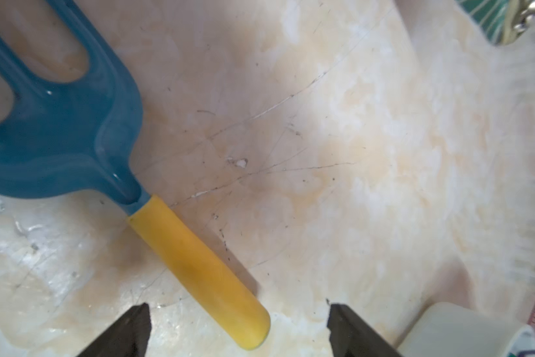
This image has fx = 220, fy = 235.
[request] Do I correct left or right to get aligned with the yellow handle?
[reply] left
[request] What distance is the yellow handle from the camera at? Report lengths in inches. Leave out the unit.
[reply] 4.5
